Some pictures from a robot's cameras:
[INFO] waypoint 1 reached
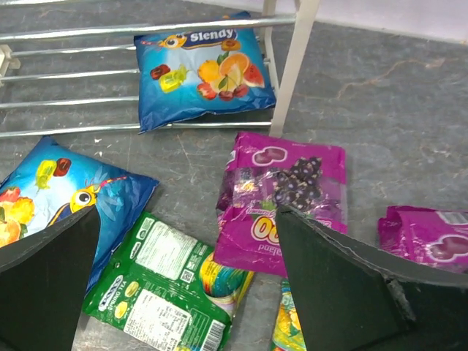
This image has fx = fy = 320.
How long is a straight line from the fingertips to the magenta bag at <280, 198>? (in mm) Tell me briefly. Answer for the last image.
224 mm from the fingertips.
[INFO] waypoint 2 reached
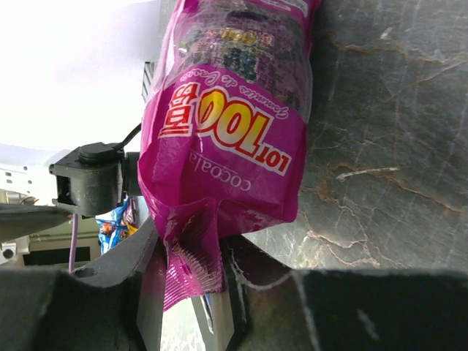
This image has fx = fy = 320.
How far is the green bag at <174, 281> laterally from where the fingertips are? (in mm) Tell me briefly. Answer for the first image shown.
16 mm to the left to line up with the green bag at <174, 281>.
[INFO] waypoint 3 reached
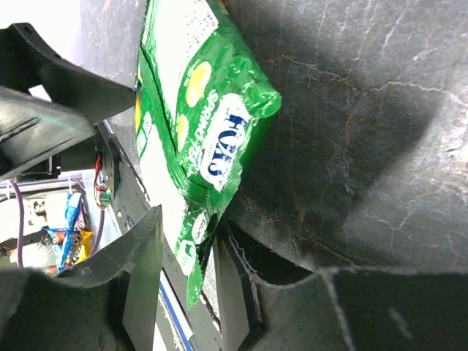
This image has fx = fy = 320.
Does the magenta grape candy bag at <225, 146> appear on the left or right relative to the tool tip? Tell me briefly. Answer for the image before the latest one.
Right for the magenta grape candy bag at <225, 146>.
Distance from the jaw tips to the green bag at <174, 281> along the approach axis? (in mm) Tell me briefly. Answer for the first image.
About 49 mm.
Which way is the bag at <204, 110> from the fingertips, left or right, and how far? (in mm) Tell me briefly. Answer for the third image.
7 mm to the right, approximately.
